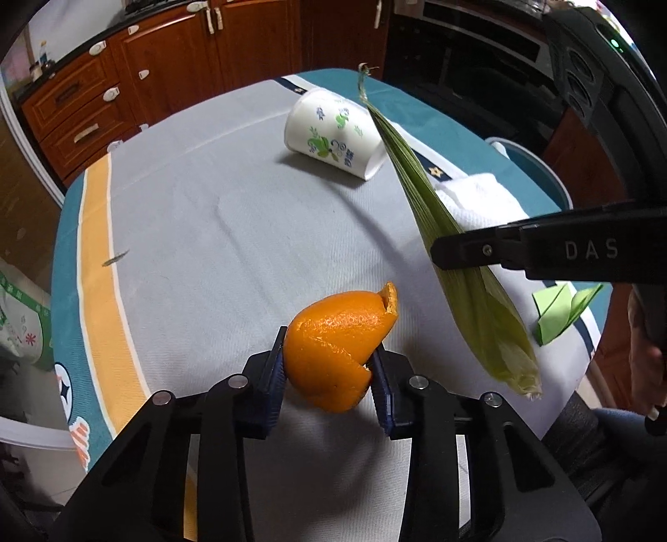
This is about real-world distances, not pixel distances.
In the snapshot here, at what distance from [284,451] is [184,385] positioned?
0.249ft

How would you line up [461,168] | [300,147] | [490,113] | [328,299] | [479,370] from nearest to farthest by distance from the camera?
[328,299]
[479,370]
[300,147]
[461,168]
[490,113]

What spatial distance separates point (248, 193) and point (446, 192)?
0.185 m

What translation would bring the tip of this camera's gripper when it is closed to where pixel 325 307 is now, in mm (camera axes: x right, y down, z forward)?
(0, -20, -27)

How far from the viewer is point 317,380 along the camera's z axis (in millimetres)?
94

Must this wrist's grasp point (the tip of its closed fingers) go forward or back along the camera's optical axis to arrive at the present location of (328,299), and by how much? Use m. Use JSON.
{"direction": "back", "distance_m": 0.023}

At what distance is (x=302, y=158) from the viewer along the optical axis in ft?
0.798

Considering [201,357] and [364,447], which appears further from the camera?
[201,357]

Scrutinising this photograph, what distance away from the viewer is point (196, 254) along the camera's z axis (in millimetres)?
186

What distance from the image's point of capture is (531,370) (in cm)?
10.7

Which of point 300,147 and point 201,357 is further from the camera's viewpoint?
point 300,147

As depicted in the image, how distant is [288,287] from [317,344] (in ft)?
0.281

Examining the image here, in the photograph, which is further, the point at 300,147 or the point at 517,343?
the point at 300,147

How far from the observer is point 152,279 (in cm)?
17.4

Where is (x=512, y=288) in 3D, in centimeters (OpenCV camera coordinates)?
(15.8, 1.5, 17.5)

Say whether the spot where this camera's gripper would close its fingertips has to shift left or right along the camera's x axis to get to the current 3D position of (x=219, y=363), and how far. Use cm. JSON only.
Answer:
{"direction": "left", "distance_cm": 6.8}

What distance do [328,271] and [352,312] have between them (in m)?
0.082

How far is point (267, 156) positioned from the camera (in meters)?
0.245

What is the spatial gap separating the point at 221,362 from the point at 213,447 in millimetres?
108

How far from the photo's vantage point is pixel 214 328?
0.518ft

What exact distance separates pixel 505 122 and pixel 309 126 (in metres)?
0.655

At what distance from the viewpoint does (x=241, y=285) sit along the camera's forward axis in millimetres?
174

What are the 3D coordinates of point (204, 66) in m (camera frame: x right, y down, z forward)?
(-0.500, -0.834, 0.711)

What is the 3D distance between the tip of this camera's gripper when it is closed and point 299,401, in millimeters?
46

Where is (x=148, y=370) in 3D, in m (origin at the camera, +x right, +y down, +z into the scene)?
(-0.125, 0.070, 0.139)

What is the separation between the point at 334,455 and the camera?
0.121 m

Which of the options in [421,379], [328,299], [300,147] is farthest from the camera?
[300,147]
